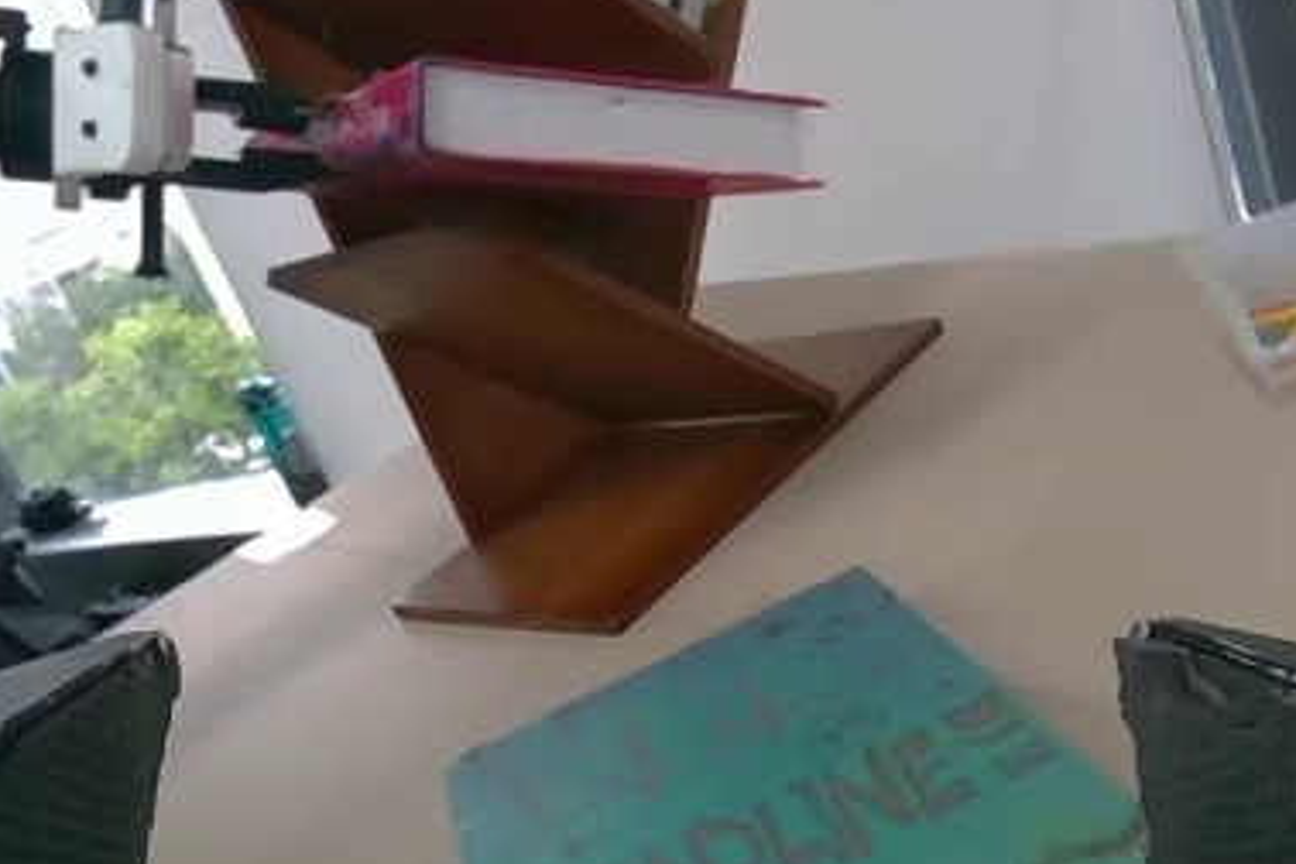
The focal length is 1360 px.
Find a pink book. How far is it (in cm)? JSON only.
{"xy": [440, 118], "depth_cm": 45.5}
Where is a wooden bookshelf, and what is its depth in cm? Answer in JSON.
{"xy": [598, 426], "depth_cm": 77.3}
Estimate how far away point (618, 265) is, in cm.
63.5
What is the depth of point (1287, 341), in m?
0.498
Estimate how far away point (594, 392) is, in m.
0.723
